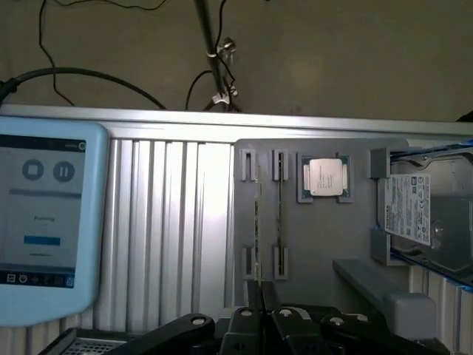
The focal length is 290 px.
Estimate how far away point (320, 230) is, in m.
0.344
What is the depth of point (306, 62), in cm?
121.7
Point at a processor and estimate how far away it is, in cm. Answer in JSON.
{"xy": [323, 177], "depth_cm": 33.1}
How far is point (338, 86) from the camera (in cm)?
121.4
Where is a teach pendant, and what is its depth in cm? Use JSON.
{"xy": [44, 221], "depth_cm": 31.8}
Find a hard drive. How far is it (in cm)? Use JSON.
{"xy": [414, 215], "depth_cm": 26.7}
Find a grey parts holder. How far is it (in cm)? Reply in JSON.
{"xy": [318, 236], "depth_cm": 34.4}
